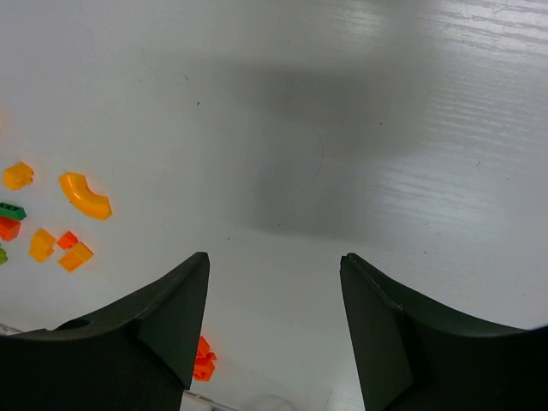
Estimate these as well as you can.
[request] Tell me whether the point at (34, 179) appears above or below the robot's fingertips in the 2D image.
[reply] Above
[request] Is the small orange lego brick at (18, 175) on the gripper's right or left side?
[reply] Left
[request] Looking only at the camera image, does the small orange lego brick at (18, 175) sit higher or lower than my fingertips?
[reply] Higher
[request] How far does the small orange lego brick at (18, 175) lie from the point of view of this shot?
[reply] About 253 millimetres
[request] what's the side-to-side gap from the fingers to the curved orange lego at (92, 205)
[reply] 138 millimetres left
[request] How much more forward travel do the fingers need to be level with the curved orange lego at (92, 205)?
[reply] About 88 millimetres
